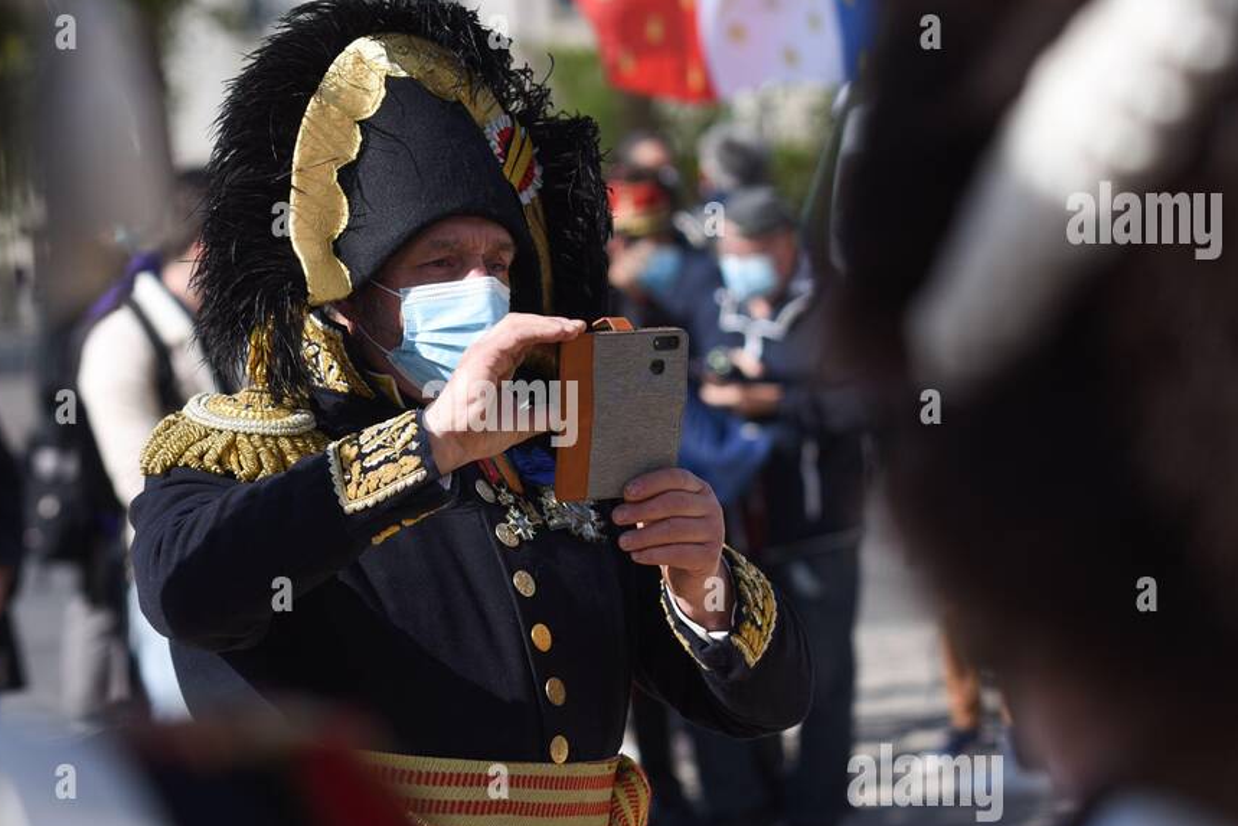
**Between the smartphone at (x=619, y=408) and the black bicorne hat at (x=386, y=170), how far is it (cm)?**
approx. 34.2 centimetres

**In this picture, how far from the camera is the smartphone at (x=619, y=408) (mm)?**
approx. 3113 millimetres

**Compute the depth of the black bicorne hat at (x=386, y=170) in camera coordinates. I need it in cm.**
approx. 326.5 centimetres

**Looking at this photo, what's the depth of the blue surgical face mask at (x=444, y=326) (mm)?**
approx. 3254 millimetres

